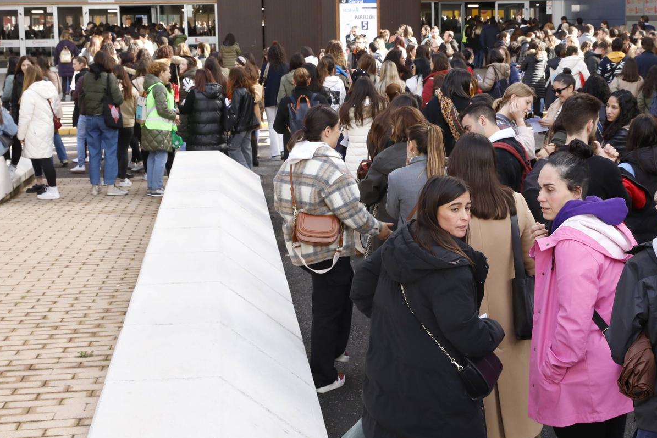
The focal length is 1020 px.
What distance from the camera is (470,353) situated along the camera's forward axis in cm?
413

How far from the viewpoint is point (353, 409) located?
6590 millimetres

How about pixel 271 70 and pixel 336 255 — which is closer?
pixel 336 255

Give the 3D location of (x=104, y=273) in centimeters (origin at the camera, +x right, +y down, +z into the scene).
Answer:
(-192, 47, 897)

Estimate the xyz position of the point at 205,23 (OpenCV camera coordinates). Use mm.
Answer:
(-4169, -6666, 34704)

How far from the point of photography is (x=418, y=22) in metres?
32.7

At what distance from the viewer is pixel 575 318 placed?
167 inches

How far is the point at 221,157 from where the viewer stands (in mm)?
12752

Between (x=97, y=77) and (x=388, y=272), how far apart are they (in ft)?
31.2

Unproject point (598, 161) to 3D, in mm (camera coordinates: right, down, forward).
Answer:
(1469, -312, 5463)

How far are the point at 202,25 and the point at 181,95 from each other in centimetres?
2028

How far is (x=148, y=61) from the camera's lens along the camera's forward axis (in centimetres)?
1450

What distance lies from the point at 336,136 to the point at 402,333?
261cm

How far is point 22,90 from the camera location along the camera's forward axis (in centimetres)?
1484

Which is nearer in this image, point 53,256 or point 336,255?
point 336,255

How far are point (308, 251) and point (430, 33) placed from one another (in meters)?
17.2

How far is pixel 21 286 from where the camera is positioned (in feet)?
27.9

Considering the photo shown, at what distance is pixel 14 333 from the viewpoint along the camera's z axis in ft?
23.6

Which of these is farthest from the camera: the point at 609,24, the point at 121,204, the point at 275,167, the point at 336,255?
the point at 609,24

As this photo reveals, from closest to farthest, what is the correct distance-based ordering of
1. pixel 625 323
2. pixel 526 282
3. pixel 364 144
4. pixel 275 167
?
1. pixel 625 323
2. pixel 526 282
3. pixel 364 144
4. pixel 275 167

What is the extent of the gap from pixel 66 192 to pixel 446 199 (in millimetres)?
10468

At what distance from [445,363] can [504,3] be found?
1356 inches
